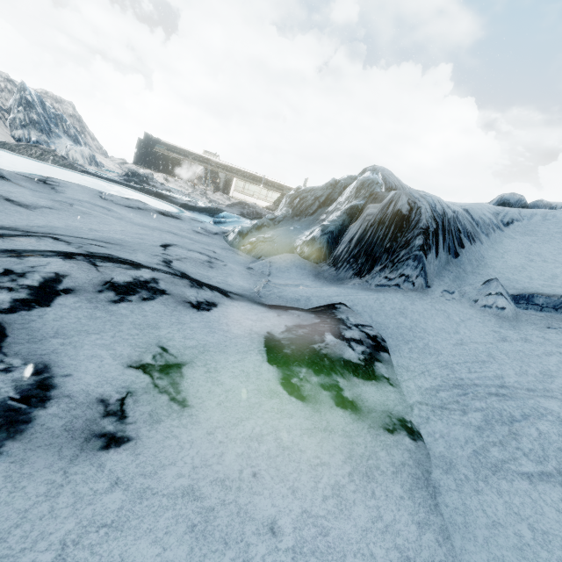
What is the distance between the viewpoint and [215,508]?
164cm

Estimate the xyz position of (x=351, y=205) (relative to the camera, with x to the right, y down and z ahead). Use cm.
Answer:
(222, -236, 884)

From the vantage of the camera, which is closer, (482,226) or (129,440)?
(129,440)

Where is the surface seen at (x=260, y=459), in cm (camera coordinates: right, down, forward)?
(-15, 128, 202)

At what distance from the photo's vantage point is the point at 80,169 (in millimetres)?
19062

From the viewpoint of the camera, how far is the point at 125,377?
221 cm

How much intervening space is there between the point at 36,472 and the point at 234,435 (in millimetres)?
1149

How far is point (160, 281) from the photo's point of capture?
3.81 meters

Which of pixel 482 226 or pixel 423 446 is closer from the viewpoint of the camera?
pixel 423 446

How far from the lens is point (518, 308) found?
517 centimetres

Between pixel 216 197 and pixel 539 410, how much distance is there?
38801 mm

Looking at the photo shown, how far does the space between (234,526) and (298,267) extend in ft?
22.9

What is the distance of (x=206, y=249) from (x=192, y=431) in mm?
6909

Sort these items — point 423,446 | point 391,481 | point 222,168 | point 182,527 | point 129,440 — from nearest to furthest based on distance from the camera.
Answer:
1. point 182,527
2. point 129,440
3. point 391,481
4. point 423,446
5. point 222,168

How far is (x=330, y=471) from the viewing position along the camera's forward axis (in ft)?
6.85

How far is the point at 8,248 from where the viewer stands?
3631 mm

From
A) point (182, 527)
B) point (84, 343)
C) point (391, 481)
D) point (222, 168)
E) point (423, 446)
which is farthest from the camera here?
point (222, 168)

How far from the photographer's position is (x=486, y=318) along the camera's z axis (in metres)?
4.86

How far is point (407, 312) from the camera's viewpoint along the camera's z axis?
495 cm

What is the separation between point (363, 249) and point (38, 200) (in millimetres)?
8613

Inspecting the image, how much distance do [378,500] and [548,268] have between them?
24.9ft

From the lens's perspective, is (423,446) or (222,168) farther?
(222,168)

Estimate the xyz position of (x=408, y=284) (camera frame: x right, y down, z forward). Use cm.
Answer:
(269, 8, 591)
